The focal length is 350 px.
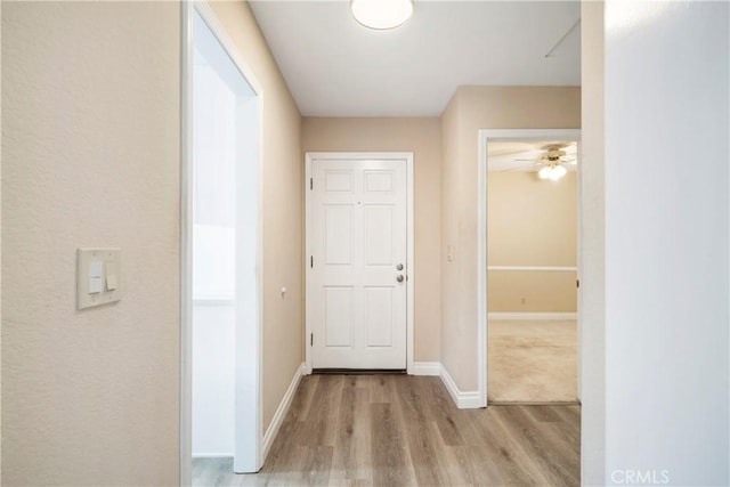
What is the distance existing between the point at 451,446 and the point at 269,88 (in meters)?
2.52

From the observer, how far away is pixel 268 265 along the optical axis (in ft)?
7.24

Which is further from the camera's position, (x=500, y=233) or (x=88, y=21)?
(x=500, y=233)

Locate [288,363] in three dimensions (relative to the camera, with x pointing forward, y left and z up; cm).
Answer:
(279, 61, -95)

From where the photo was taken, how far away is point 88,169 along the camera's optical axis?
29.5 inches

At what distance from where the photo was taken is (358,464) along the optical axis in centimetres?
197

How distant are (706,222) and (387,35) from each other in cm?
204

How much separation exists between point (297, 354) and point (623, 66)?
3065 mm

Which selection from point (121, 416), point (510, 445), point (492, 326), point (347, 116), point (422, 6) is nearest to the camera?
point (121, 416)

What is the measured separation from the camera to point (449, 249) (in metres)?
3.12

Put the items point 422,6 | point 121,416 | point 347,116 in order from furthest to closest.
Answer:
point 347,116 > point 422,6 > point 121,416

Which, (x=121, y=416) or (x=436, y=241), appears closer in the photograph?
(x=121, y=416)

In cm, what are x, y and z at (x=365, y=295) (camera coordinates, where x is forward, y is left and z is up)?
(351, -1, -52)

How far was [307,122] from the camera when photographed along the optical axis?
348cm

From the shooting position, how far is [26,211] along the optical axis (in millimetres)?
606

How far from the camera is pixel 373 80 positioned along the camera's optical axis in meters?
2.69

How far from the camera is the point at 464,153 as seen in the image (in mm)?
2768

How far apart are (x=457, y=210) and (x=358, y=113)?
1383 mm

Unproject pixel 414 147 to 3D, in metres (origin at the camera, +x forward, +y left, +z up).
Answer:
(3.49, -0.49, 0.95)

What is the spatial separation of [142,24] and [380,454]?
2.24 m

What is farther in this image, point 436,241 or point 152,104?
point 436,241

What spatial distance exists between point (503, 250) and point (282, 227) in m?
4.51

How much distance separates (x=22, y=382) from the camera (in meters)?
0.59
